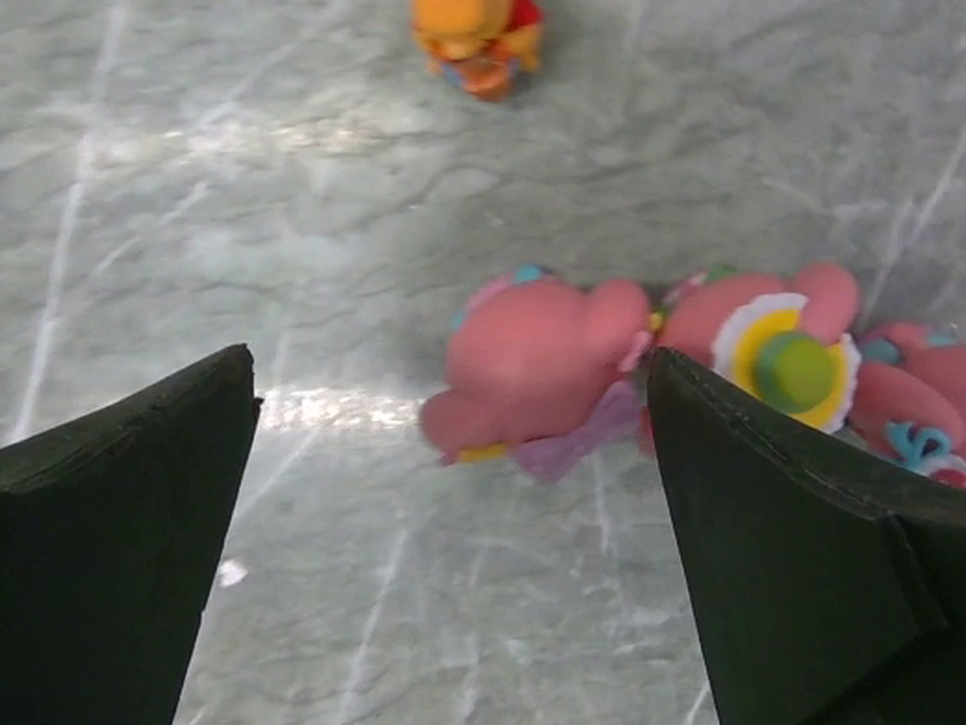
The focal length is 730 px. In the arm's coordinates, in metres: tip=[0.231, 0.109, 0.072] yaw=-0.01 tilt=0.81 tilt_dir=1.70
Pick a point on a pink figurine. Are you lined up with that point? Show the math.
Pink figurine: at (542, 358)
Going straight down, the gripper lands at: (462, 353)
Error right in the image ≈ 0.018 m
Error up in the image ≈ 0.000 m
Image right, in the arm's axes = (cos(yaw), sin(yaw)) = (cos(-0.01), sin(-0.01)) = (1.000, -0.010)
Image up, in the arm's axes = (-sin(yaw), cos(yaw)) = (0.010, 1.000)
Move = error right × image right + error up × image up = 0.018 × (1.000, -0.010) + 0.000 × (0.010, 1.000) = (0.018, 0.000) m
Target = tip + move = (0.231, 0.109) + (0.018, 0.000) = (0.249, 0.109) m
Distance to move = √(0.018² + 0.000²) = 0.018 m
Lined up (within 0.02 m)? 0.018 < 0.02, so yes
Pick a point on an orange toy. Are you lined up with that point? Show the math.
Orange toy: at (475, 10)
Going straight down, the gripper lands at: (462, 353)
Error right in the image ≈ 0.003 m
Error up in the image ≈ 0.076 m
Image right, in the arm's axes = (cos(yaw), sin(yaw)) = (cos(-0.01), sin(-0.01)) = (1.000, -0.010)
Image up, in the arm's axes = (-sin(yaw), cos(yaw)) = (0.010, 1.000)
Move = error right × image right + error up × image up = 0.003 × (1.000, -0.010) + 0.076 × (0.010, 1.000) = (0.004, 0.076) m
Target = tip + move = (0.231, 0.109) + (0.004, 0.076) = (0.235, 0.185) m
Distance to move = √(0.004² + 0.076²) = 0.076 m
Lined up (within 0.02 m)? 0.076 ≥ 0.02, so no
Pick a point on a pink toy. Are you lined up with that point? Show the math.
Pink toy: at (963, 414)
Going straight down, the gripper lands at: (462, 353)
Error right in the image ≈ 0.106 m
Error up in the image ≈ -0.010 m
Image right, in the arm's axes = (cos(yaw), sin(yaw)) = (cos(-0.01), sin(-0.01)) = (1.000, -0.010)
Image up, in the arm's axes = (-sin(yaw), cos(yaw)) = (0.010, 1.000)
Move = error right × image right + error up × image up = 0.106 × (1.000, -0.010) + (-0.010) × (0.010, 1.000) = (0.106, -0.011) m
Target = tip + move = (0.231, 0.109) + (0.106, -0.011) = (0.337, 0.098) m
Distance to move = √(0.106² + (-0.011)²) = 0.107 m
Lined up (within 0.02 m)? 0.107 ≥ 0.02, so no
